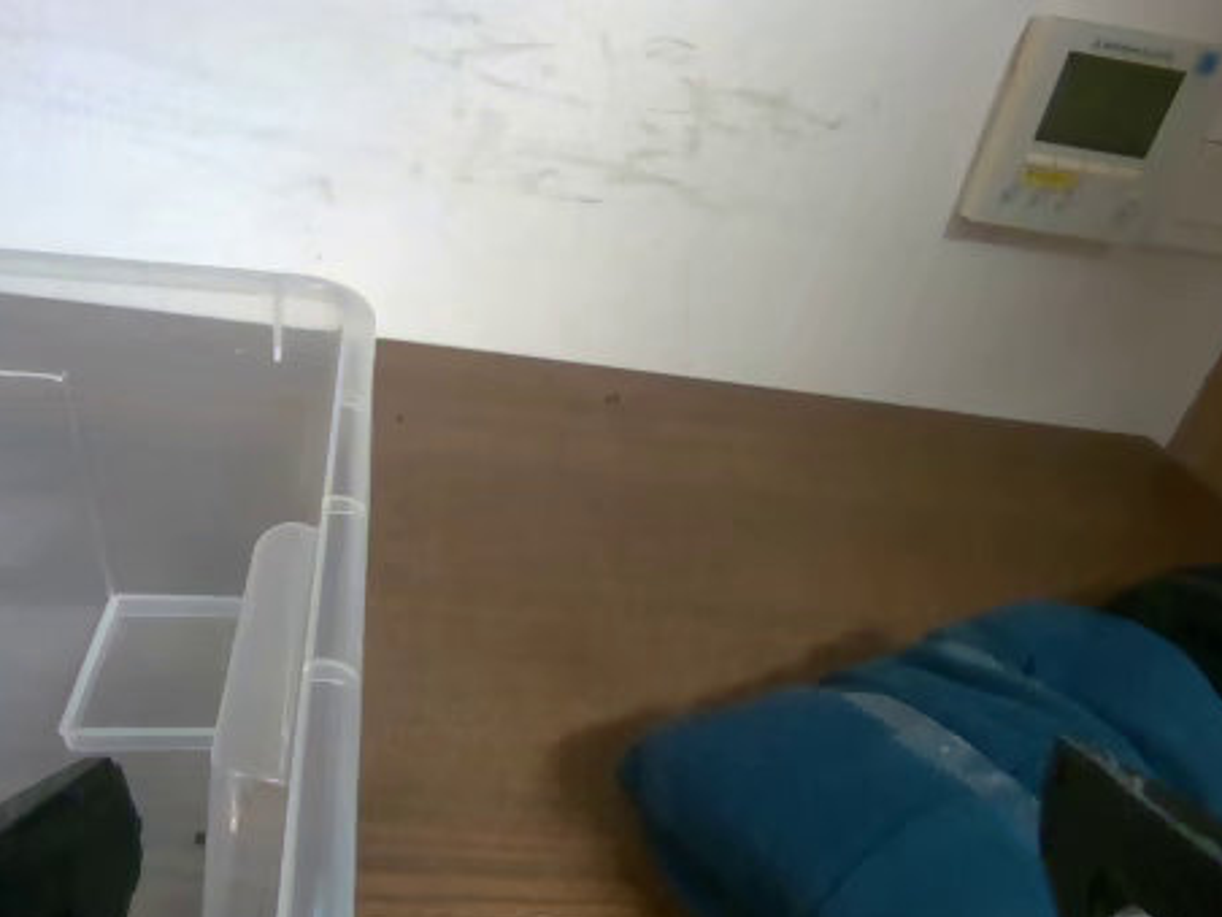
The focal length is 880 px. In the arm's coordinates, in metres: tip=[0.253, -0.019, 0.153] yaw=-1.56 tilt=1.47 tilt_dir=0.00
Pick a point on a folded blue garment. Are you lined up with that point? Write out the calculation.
Folded blue garment: pixel (966, 810)
Going straight down, the gripper lands: below the picture
Error right in the picture ≈ 0.114 m
Error up in the picture ≈ 0.079 m
Picture right, in the arm's axes = (cos(yaw), sin(yaw)) = (cos(-1.56), sin(-1.56)) = (0.011, -1.000)
Picture up, in the arm's axes = (-sin(yaw), cos(yaw)) = (1.000, 0.011)
Move = error right × picture right + error up × picture up = 0.114 × (0.011, -1.000) + 0.079 × (1.000, 0.011) = (0.080, -0.113) m
New position = tip + move = (0.253, -0.019) + (0.080, -0.113) = (0.333, -0.132) m
Length of the move = √(0.080² + (-0.113)²) = 0.138 m
Lined up (within 0.02 m)? 0.138 ≥ 0.02, so no
